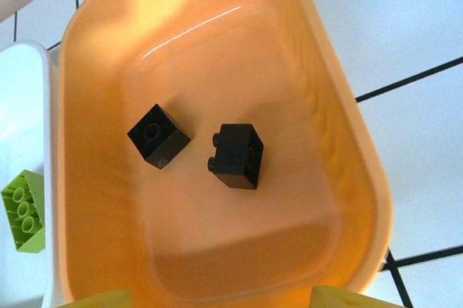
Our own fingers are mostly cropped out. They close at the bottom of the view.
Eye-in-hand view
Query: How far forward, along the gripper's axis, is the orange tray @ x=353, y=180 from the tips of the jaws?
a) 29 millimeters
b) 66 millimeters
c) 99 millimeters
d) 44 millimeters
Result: b
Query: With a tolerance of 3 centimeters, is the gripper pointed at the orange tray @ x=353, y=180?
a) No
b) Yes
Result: a
